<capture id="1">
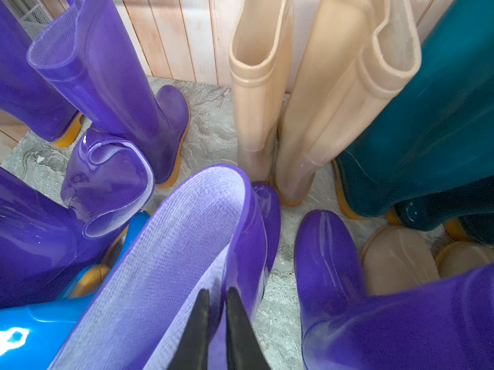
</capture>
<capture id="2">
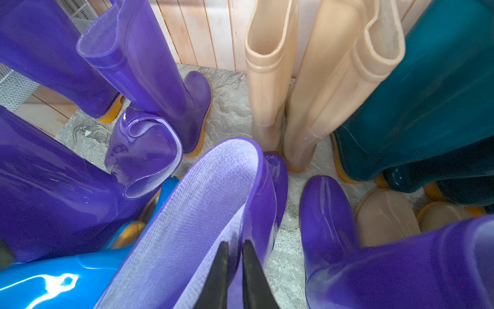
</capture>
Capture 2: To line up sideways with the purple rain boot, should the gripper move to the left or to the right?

left

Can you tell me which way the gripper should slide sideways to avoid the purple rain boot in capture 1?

right

